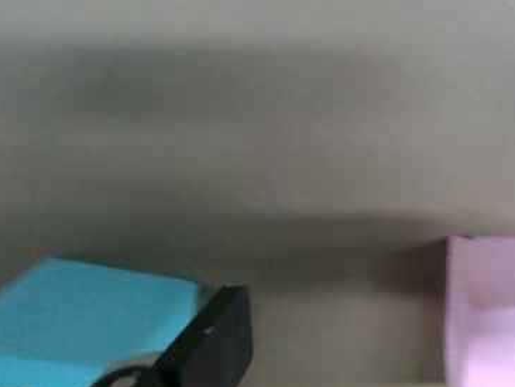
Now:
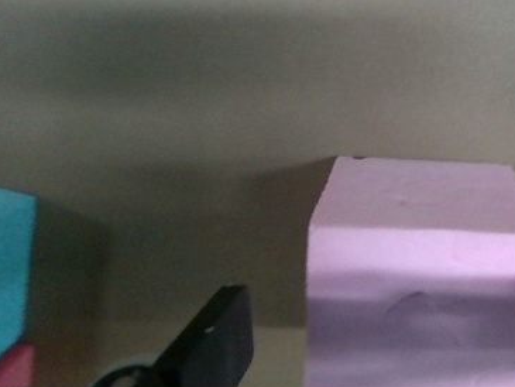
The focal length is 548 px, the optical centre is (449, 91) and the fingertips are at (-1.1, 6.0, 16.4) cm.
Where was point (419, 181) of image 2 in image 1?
out of view
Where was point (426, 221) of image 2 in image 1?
out of view
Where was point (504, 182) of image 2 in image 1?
out of view
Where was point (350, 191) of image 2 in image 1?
[479, 271]
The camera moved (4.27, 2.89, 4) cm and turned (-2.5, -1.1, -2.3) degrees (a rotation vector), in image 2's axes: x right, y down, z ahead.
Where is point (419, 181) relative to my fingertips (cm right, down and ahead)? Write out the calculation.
In image 1: out of view, so can't triangulate
Depth by eye ≈ 17.8 cm
Right of the camera = (x − centre x) × depth ÷ focal length = (419 − 449) × 17.8 ÷ 548 = -1.0 cm
Down from the camera = (y − centre y) × depth ÷ focal length = (181 − 91) × 17.8 ÷ 548 = 2.9 cm
From the fingertips = (right, down, depth) − fingertips = (-1.0, 2.9, 17.8) − (-1.1, 6.0, 16.4) = (0.1, -3.1, 1.4) cm
Between the fingers? no
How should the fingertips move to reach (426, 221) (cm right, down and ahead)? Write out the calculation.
In image 1: out of view, so can't triangulate
Depth by eye ≈ 14.8 cm
Right of the camera = (x − centre x) × depth ÷ focal length = (426 − 449) × 14.8 ÷ 548 = -0.6 cm
Down from the camera = (y − centre y) × depth ÷ focal length = (221 − 91) × 14.8 ÷ 548 = 3.5 cm
From the fingertips = (right, down, depth) − fingertips = (-0.6, 3.5, 14.8) − (-1.1, 6.0, 16.4) = (0.5, -2.5, -1.6) cm
Between the fingers? no
